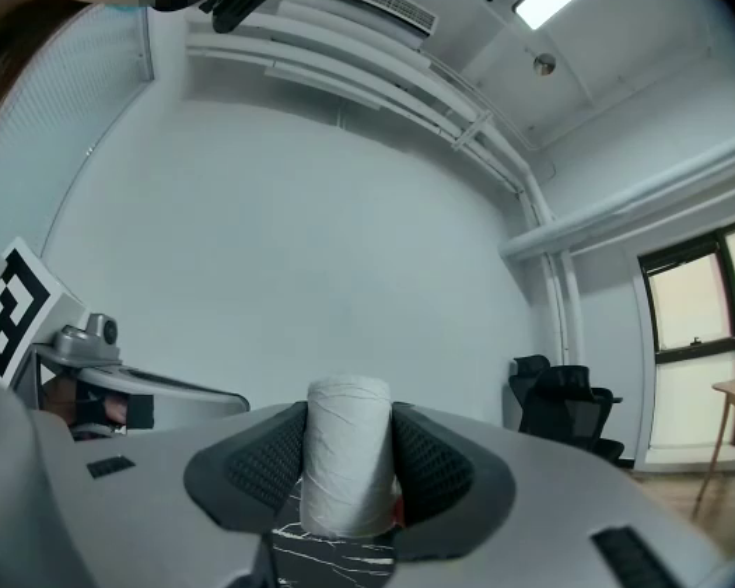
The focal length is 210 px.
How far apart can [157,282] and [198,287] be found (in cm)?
17.3

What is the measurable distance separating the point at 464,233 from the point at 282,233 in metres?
1.371

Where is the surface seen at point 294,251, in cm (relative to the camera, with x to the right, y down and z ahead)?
(-32.6, -19.3, 90.1)

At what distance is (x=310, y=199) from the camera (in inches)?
39.03

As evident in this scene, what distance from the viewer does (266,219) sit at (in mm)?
863

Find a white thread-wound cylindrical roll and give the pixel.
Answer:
(347, 457)

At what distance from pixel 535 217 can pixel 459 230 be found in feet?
3.101

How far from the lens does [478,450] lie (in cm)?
5.8

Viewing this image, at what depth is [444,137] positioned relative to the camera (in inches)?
54.67

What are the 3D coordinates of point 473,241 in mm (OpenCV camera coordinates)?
(883, -432, 1632)

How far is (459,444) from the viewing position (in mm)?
63

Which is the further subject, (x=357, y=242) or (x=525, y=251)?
(x=525, y=251)

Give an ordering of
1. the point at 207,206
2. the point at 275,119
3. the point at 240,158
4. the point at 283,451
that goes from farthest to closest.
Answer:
the point at 275,119 > the point at 240,158 > the point at 207,206 > the point at 283,451

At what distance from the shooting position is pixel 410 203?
1348 millimetres

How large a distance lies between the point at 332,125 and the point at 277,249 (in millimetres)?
1011

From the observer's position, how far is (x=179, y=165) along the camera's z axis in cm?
68.8

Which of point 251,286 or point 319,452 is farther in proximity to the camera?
point 251,286

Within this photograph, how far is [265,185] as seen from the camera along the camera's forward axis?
886 millimetres
